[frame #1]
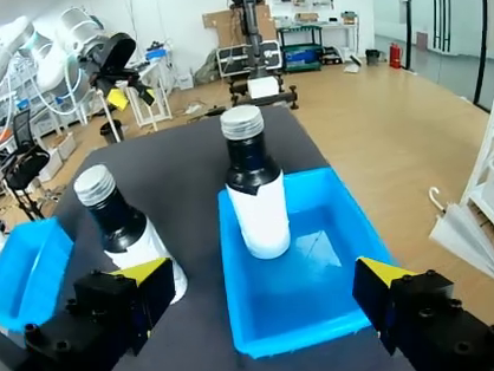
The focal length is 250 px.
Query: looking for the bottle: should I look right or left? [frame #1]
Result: Left.
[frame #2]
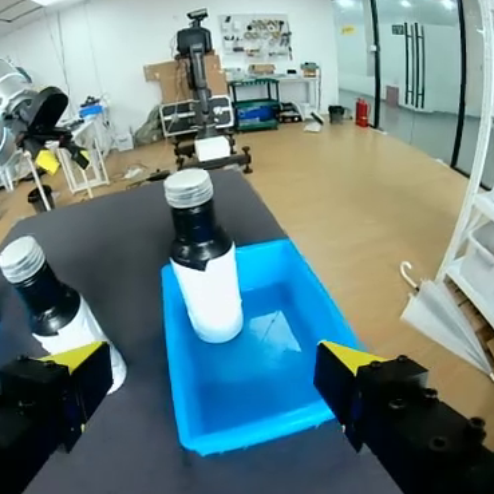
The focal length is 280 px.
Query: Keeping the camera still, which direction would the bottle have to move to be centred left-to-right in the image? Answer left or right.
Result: Right.
